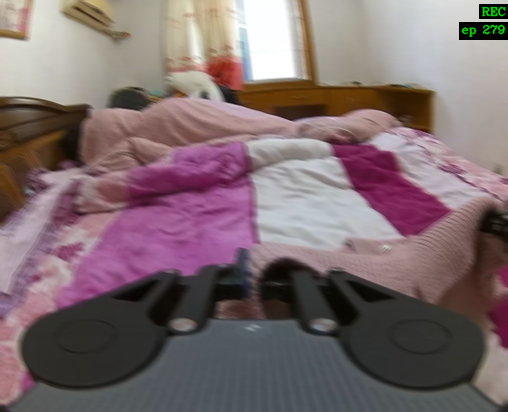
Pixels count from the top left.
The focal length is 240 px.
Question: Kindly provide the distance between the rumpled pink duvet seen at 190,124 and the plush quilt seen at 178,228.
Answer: Around 25.4 inches.

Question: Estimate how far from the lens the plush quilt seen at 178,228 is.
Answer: Around 21.5 inches.

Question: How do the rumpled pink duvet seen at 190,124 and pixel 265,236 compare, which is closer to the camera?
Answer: Pixel 265,236.

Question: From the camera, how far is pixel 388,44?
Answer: Around 75.9 inches.

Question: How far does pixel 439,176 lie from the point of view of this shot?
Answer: Around 22.2 inches.

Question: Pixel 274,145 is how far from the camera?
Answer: Around 29.2 inches.

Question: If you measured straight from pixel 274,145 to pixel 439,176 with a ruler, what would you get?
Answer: Around 21.5 inches.

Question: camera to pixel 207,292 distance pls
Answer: Around 3.1 inches.

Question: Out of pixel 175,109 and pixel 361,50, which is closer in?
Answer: Pixel 175,109.

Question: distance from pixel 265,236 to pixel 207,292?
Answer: Around 15.9 inches.

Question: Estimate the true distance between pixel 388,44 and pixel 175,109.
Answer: Around 96.8 inches.

